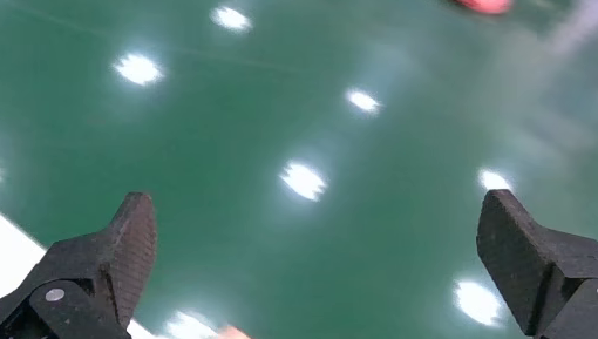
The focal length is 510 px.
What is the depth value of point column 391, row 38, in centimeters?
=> 82.9 centimeters.
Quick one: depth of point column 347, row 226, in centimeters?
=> 56.2 centimeters.
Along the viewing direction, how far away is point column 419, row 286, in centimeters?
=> 53.9 centimeters.
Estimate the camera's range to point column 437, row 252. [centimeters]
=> 57.5 centimeters.
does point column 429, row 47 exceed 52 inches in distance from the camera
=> No.
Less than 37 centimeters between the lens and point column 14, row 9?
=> No.
